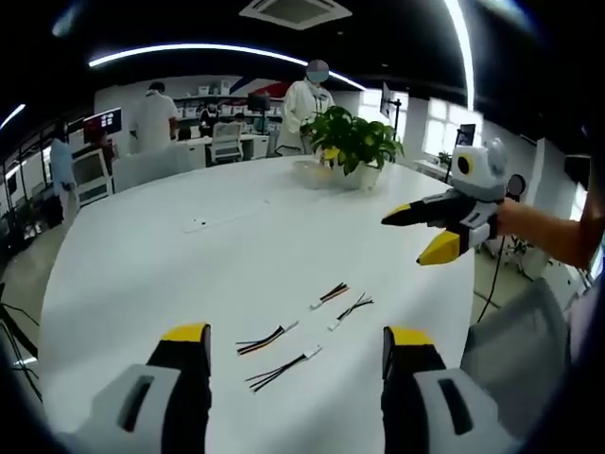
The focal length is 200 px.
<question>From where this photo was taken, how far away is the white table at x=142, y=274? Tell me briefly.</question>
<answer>Maybe 279 mm.</answer>
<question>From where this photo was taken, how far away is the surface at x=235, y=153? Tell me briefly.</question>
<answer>Maybe 3291 mm.</answer>
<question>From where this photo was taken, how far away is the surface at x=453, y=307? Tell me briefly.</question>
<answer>Maybe 275 mm.</answer>
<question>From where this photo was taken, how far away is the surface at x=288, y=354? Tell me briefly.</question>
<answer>Maybe 211 mm.</answer>
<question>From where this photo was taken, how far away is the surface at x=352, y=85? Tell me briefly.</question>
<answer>Maybe 5110 mm.</answer>
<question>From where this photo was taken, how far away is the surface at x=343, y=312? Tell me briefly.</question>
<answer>Maybe 273 mm.</answer>
